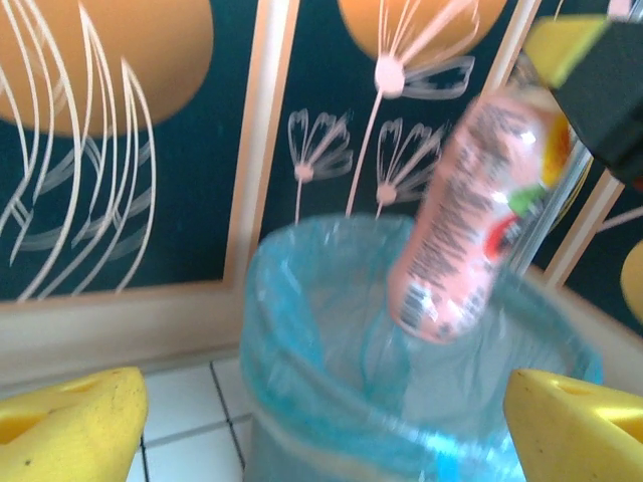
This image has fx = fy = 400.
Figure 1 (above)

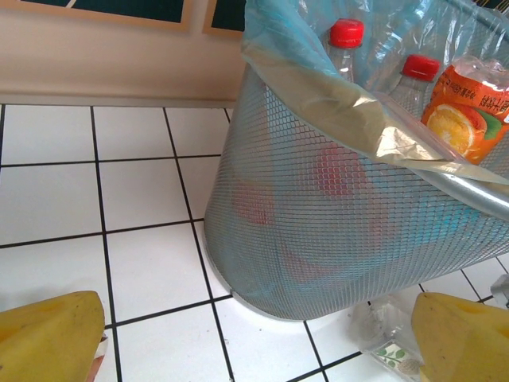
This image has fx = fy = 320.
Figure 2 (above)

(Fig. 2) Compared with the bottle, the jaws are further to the left in the image.
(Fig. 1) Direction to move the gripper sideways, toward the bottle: right.
